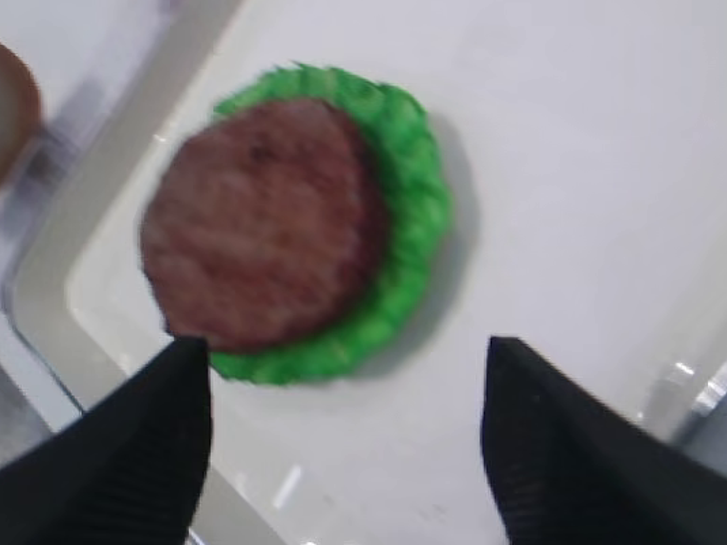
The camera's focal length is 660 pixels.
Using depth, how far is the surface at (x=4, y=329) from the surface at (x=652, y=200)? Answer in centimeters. Looks like 29.7 cm.
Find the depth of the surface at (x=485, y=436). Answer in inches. I'd say 4.8 in.
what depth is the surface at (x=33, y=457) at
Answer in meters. About 0.079 m.
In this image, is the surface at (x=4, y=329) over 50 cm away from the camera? No
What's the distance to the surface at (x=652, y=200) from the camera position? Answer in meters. About 0.205 m from the camera.
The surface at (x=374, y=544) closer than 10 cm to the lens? No
